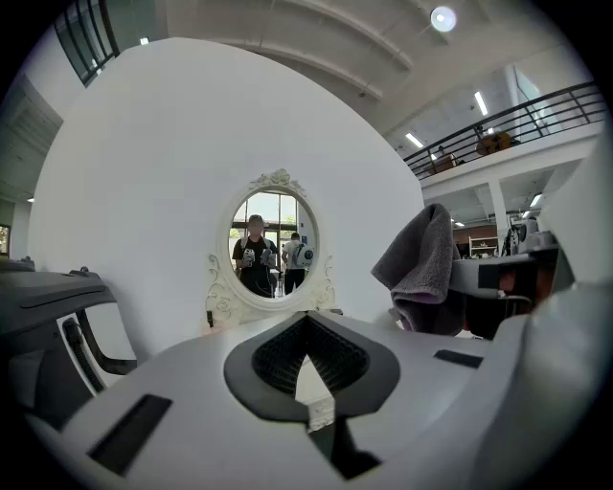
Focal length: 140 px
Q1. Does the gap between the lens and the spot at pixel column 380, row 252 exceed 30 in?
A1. Yes

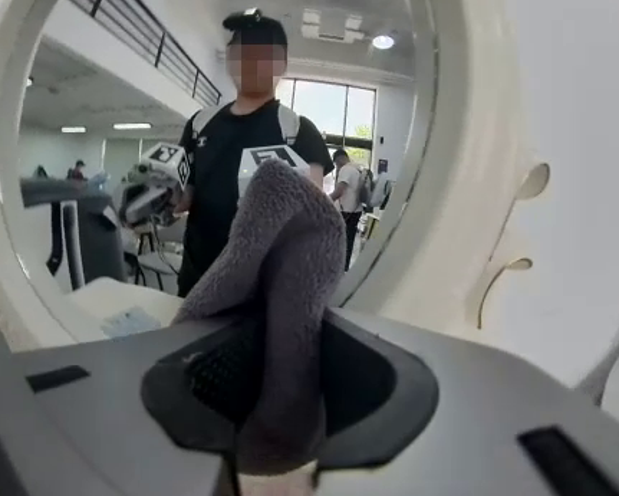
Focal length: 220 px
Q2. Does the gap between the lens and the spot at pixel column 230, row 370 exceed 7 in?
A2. No

